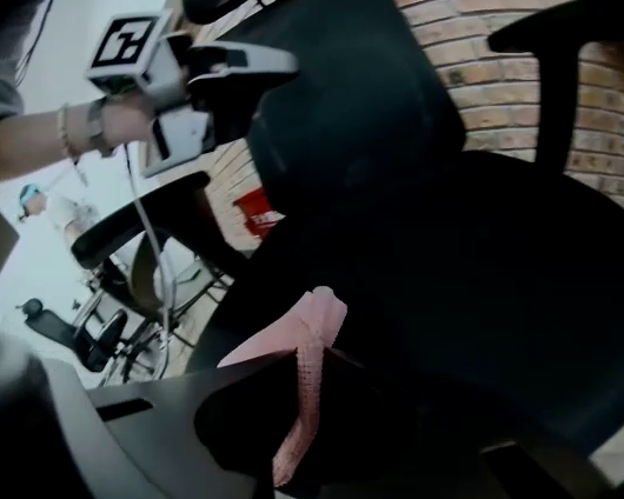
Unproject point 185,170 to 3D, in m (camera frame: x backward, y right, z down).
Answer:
(-1.337, -1.126, -0.723)

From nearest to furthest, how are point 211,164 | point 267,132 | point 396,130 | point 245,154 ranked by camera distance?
point 396,130, point 267,132, point 245,154, point 211,164

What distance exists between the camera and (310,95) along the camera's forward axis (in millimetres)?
337

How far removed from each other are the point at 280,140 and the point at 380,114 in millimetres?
229

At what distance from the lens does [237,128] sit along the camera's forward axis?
0.179 meters

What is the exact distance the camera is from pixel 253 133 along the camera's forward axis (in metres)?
0.384

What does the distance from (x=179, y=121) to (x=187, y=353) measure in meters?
1.473

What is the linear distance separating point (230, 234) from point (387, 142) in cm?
173.0

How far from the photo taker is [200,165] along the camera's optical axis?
1155mm

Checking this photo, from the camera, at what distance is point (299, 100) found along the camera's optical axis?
0.347 meters

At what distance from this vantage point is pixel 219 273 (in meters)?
0.654

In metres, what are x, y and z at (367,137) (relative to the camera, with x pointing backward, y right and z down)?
(-0.349, 0.122, -0.247)

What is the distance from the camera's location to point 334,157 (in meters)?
0.377

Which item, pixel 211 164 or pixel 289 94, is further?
pixel 211 164

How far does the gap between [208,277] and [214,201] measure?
39.71 inches

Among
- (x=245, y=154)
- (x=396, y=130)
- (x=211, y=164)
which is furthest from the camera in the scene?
(x=211, y=164)

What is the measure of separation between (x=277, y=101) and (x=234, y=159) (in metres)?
0.711

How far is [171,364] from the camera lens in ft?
3.338

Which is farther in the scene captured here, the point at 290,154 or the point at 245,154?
the point at 245,154

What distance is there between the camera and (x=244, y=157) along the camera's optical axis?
89.3 cm

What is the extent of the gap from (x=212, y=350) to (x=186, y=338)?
144.5 cm

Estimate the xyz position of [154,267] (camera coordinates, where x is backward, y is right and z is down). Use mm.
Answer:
(-477, -520, 55)
